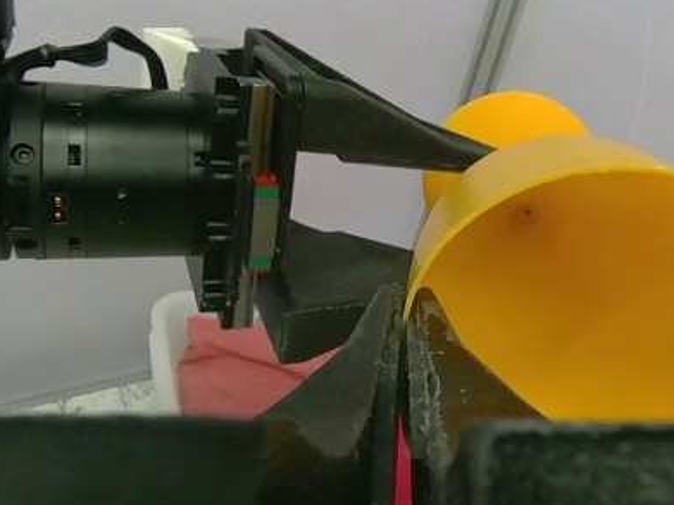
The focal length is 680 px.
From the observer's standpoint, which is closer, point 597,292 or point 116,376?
point 597,292

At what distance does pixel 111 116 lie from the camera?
0.208 m

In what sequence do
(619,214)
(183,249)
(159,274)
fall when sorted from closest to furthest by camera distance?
(619,214)
(183,249)
(159,274)

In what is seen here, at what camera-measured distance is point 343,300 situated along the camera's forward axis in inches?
8.82

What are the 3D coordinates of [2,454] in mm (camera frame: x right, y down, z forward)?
(-17, 10, 36)

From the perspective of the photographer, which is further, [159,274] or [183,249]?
[159,274]

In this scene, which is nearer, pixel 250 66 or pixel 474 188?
pixel 474 188

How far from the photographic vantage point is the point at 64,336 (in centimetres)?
74.9

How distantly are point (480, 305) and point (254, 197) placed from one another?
0.072m

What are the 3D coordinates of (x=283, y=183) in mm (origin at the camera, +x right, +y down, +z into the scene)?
(-15, -20, 199)

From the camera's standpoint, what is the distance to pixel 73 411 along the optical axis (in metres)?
0.705

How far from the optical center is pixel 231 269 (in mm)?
213

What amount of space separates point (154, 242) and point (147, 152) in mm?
29

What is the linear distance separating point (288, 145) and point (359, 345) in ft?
0.321

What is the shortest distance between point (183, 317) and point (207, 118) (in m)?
0.521

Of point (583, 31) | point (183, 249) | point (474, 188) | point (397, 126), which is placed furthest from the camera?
point (583, 31)

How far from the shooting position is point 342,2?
2.210 feet

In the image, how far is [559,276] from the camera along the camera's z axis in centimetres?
19.2

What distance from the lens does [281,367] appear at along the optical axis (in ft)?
2.355

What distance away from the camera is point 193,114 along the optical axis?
215mm

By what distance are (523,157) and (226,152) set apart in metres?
0.096

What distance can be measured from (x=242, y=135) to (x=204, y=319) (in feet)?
1.753

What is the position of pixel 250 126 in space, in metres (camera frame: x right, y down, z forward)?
(-0.024, -0.036, 0.195)
